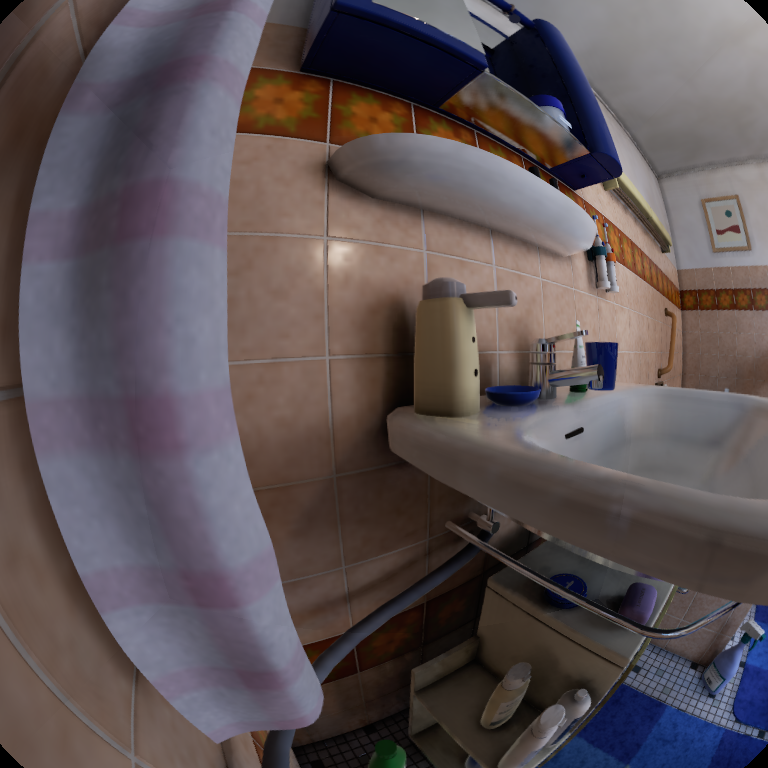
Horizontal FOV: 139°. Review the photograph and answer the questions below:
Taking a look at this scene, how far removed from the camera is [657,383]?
3.671 ft

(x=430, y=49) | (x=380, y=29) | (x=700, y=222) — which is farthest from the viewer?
(x=700, y=222)

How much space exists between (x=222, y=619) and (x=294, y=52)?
66.8 centimetres

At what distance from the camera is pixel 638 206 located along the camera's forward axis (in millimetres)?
898

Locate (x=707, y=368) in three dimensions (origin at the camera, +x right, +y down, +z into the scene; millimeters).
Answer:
(2293, -110, 1409)

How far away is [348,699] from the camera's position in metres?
0.45

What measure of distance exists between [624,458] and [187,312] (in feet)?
2.02

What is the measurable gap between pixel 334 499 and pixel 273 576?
34.0cm

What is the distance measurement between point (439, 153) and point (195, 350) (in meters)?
0.40

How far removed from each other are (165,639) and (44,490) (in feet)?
0.26

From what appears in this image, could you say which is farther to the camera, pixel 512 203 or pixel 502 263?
pixel 502 263

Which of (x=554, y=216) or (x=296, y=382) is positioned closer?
(x=296, y=382)

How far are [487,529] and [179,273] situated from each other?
1.798 feet

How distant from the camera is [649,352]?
1.05 m

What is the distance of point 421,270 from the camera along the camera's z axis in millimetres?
444

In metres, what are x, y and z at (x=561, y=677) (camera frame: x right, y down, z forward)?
(0.264, 0.437, 0.272)

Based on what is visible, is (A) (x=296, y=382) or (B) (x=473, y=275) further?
(B) (x=473, y=275)

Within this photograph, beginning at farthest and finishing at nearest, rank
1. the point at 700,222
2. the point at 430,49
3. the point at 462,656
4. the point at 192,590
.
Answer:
1. the point at 700,222
2. the point at 462,656
3. the point at 430,49
4. the point at 192,590

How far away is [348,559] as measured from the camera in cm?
42.3

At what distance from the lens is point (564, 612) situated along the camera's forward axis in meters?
0.32

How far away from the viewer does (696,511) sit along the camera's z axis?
0.10 m

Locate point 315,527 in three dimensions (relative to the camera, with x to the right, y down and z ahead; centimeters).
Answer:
(-9.3, 19.5, 39.6)

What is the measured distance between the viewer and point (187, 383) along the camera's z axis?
0.204 ft
